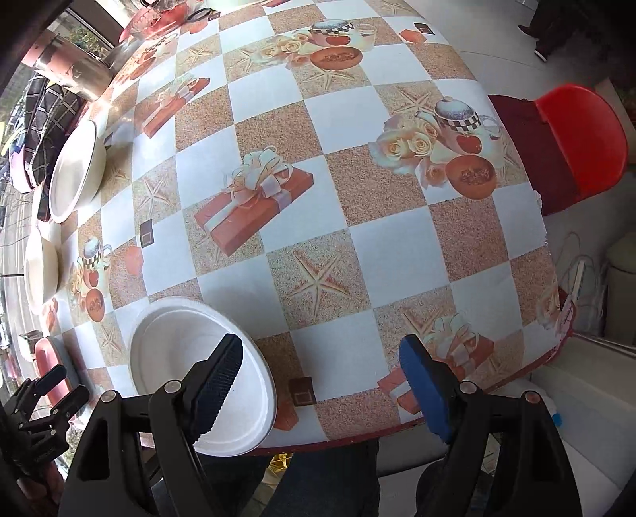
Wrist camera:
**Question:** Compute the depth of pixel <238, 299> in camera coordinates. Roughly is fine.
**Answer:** approx. 18 centimeters

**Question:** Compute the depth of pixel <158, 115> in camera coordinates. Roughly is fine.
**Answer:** approx. 18 centimeters

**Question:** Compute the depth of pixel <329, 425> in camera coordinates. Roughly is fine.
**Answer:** approx. 17 centimeters

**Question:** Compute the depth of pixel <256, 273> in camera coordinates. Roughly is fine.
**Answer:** approx. 17 centimeters

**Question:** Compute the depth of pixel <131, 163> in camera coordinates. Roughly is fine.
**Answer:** approx. 18 centimeters

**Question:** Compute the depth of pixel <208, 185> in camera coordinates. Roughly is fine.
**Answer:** approx. 18 centimeters

